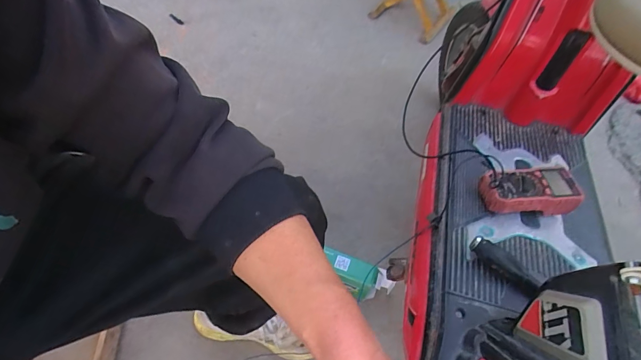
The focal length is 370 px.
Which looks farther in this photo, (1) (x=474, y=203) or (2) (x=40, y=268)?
(1) (x=474, y=203)

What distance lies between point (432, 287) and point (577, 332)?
0.666 feet

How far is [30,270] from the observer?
332 mm

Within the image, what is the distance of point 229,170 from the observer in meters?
0.291

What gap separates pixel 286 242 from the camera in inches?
11.01

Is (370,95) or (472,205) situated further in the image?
(370,95)

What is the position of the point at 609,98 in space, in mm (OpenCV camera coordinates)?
(511, -144, 659)

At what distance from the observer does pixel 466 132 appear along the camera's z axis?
0.706m

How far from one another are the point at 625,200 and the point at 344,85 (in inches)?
34.84

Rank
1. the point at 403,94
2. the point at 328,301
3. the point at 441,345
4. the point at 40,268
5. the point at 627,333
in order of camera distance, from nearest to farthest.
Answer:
the point at 328,301, the point at 627,333, the point at 40,268, the point at 441,345, the point at 403,94

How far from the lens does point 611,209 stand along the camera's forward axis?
103.6 centimetres

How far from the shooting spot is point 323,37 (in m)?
1.339

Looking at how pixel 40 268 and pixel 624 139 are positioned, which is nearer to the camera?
pixel 40 268

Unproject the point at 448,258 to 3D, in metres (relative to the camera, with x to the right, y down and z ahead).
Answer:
(0.184, 0.113, 0.537)

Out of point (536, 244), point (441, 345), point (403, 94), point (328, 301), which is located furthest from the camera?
point (403, 94)

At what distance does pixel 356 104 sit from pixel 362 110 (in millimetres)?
31

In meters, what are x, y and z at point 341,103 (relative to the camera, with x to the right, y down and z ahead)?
(0.066, -0.247, 1.196)

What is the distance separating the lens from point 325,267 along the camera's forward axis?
0.271 m

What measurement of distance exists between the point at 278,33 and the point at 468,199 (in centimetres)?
97.5

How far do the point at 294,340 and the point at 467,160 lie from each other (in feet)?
1.511

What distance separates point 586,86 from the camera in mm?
647

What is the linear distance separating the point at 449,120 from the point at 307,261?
0.550 metres

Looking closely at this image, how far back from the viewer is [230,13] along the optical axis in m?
1.300
